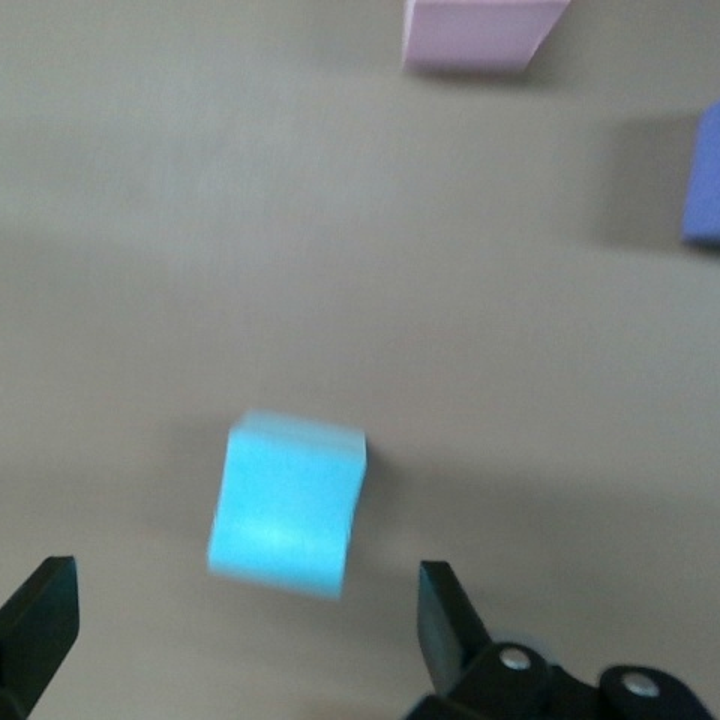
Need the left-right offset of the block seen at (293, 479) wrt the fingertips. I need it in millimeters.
My estimate is 12 millimeters to the right.
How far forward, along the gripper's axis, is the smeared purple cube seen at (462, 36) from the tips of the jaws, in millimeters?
About 108 millimeters, forward only.
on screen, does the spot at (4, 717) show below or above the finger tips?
In the photo, the spot at (4, 717) is below the finger tips.
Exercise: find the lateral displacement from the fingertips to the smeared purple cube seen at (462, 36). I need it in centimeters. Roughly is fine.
Approximately 9 centimeters to the right.
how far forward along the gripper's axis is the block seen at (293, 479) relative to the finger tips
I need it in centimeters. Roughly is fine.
Approx. 9 centimeters.
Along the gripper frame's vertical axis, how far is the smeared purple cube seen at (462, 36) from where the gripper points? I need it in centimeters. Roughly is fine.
You'd move 19 centimeters up.
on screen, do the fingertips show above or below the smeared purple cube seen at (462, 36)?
In the picture, the fingertips are below the smeared purple cube seen at (462, 36).
